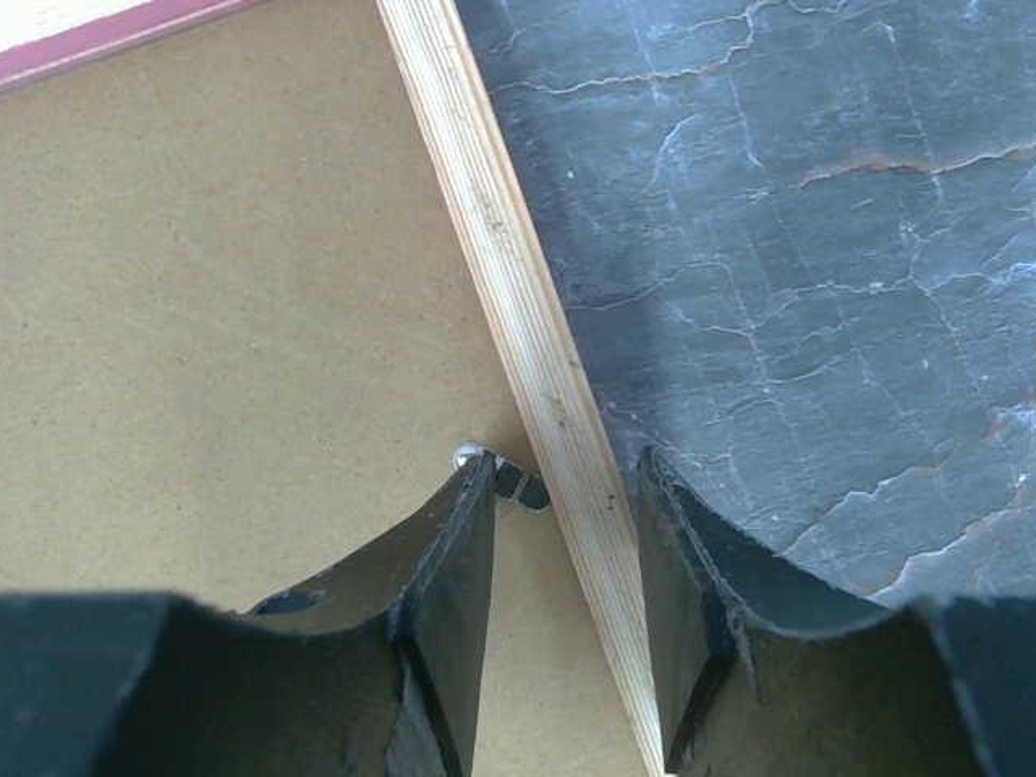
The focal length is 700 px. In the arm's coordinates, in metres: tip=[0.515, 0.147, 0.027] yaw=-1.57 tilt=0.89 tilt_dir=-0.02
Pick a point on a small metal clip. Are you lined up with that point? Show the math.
Small metal clip: pixel (523, 489)
Where the gripper would land if lowered vertically: (566, 468)
Offset right in the image ≈ -0.010 m
Offset up in the image ≈ -0.006 m
Image right, in the arm's axes = (cos(yaw), sin(yaw)) = (cos(-1.57), sin(-1.57)) = (0.001, -1.000)
Image up, in the arm's axes = (-sin(yaw), cos(yaw)) = (1.000, 0.001)
Move = offset right * image right + offset up * image up = -0.010 * (0.001, -1.000) + (-0.006) * (1.000, 0.001) = (-0.006, 0.010) m
New position = tip + move = (0.515, 0.147) + (-0.006, 0.010) = (0.509, 0.157) m
Distance to move = sqrt((-0.006)^2 + 0.010^2) = 0.012 m
Lined up (within 0.02 m)? 0.012 < 0.02, so yes
